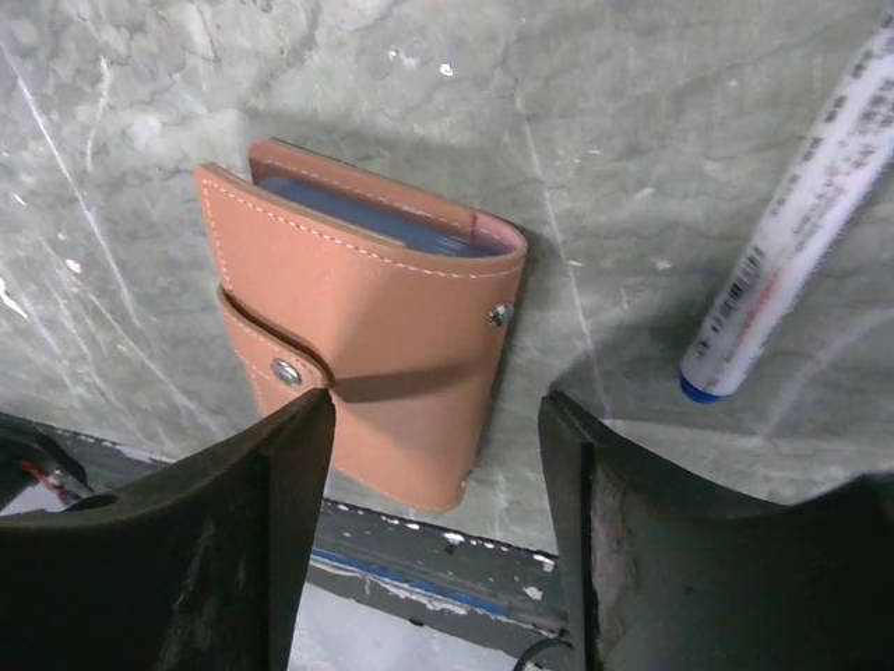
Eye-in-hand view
lateral offset of the card holder seen at (345, 311) from the gripper fingers? Give it in centimeters.
2.2 to the left
